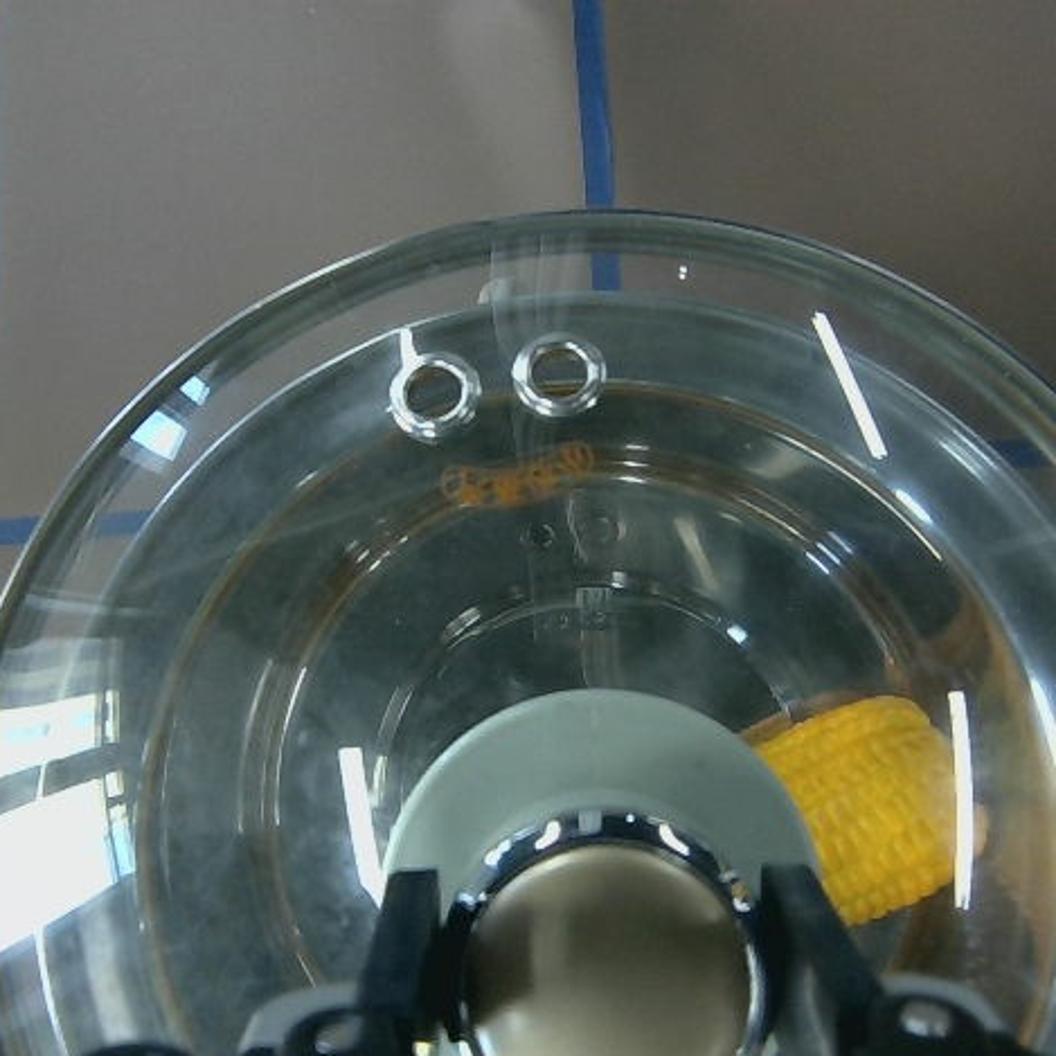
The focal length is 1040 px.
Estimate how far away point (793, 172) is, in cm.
37.1
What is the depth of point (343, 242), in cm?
38.3
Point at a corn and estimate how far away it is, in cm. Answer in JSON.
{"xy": [867, 771], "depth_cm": 23.0}
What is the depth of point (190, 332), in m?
0.384
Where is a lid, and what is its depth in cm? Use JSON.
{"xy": [703, 467], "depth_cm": 23.6}
